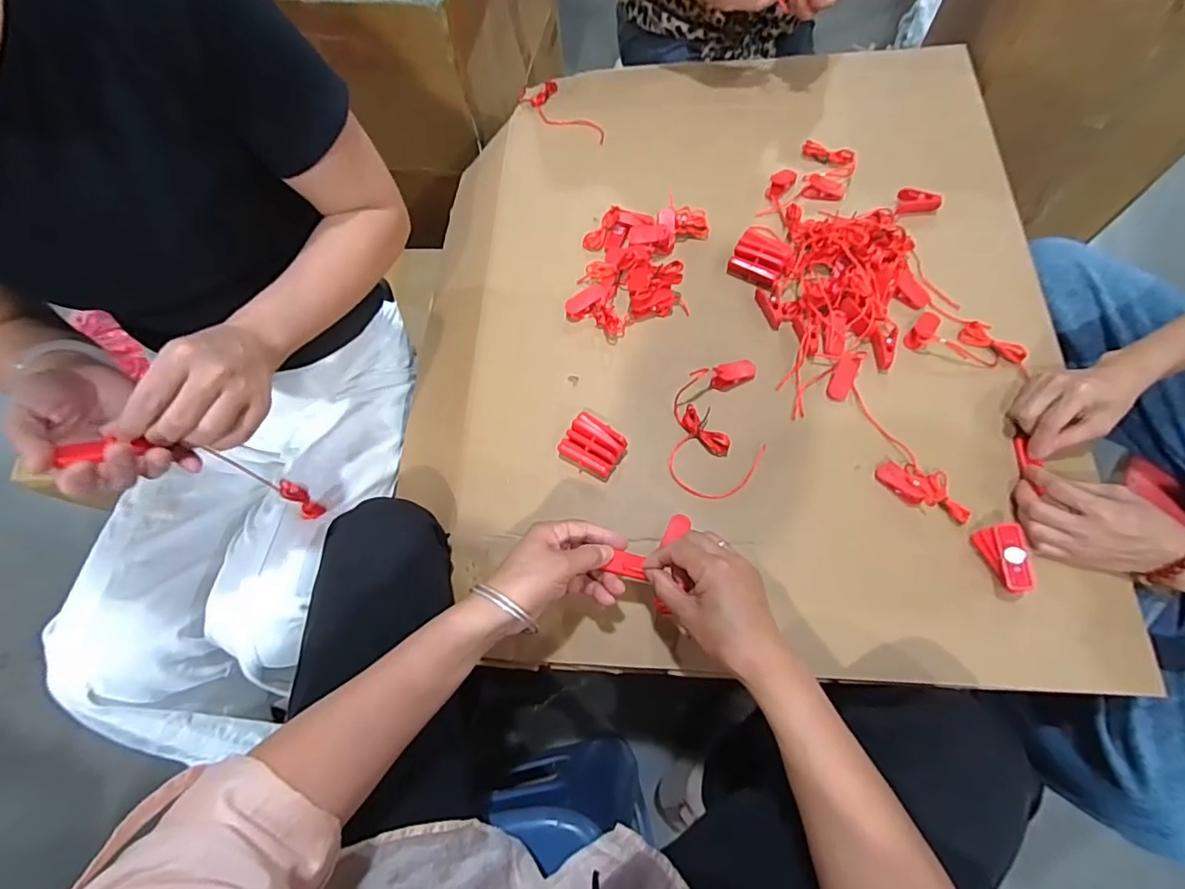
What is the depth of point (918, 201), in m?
0.637
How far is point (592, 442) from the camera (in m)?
0.545
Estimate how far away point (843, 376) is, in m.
0.567
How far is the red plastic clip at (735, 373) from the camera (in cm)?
57.7
